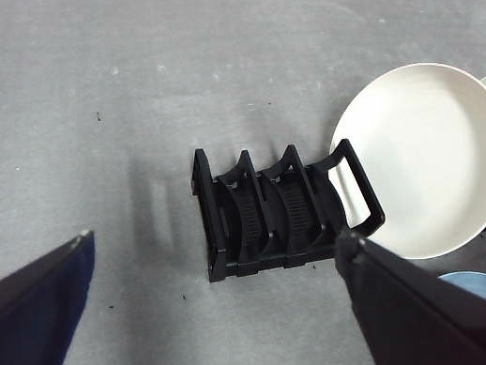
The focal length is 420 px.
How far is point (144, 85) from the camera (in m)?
0.61
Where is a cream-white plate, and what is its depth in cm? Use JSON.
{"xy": [421, 161], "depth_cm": 45.2}
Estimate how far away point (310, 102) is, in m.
0.63
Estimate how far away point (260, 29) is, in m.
0.71
